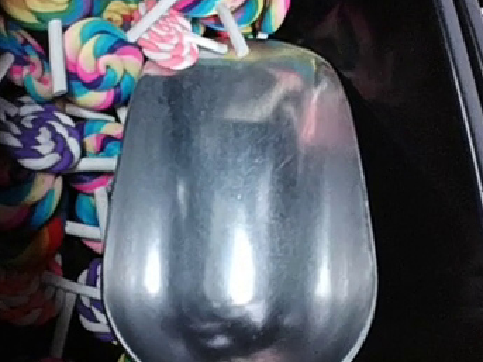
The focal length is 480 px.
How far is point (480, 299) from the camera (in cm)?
9.6
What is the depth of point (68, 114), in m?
0.114
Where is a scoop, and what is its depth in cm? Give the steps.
Position in the image: (241, 278)
Endpoints: (106, 304), (375, 267)
Size in pixels = sqrt((375 - 106)^2 + (304 - 267)^2) = 272 px
True size ≈ 5.6 cm
Depth = focal length * true size / size in pixels = 480 * 5.6 / 272 = 9.9 cm
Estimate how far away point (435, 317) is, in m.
0.107
